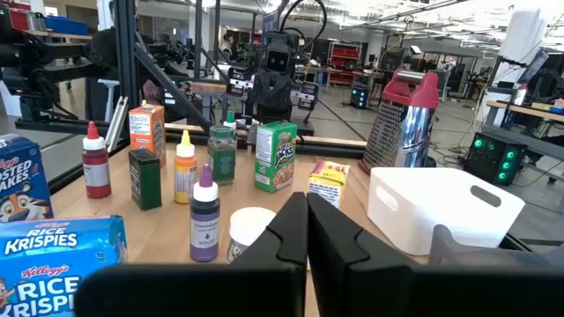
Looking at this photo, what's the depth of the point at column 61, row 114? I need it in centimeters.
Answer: 76.3 centimeters.
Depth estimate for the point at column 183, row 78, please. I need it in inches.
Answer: 80.8 inches.
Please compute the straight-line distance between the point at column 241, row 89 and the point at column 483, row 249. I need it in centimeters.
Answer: 49.3 centimeters.
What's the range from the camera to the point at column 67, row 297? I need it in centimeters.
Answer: 17.8 centimeters.
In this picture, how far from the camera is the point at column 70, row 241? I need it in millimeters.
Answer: 169 millimeters.
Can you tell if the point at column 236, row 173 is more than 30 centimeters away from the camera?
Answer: Yes.
